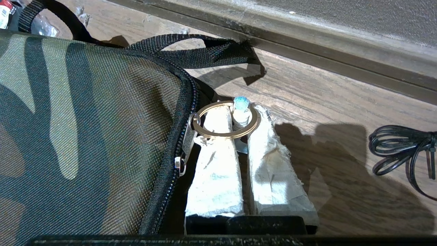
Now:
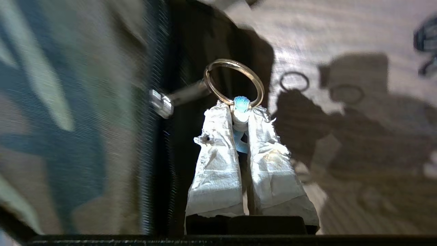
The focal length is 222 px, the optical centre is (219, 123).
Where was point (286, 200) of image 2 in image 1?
on the gripper
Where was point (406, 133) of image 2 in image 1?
[369, 218]
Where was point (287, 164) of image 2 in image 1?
on the gripper
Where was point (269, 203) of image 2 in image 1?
on the gripper
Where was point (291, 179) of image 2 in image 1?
on the gripper
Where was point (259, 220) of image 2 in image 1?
on the gripper
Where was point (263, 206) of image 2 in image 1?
on the gripper
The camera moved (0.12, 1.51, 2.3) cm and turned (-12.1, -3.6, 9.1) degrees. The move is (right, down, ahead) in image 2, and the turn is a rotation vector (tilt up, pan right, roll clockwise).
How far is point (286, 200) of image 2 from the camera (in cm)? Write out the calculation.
Match in image 1: it moves with the camera, so can't triangulate
Estimated depth ≈ 7.5 cm
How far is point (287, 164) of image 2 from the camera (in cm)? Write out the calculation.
Match in image 1: it moves with the camera, so can't triangulate
Estimated depth ≈ 8.6 cm
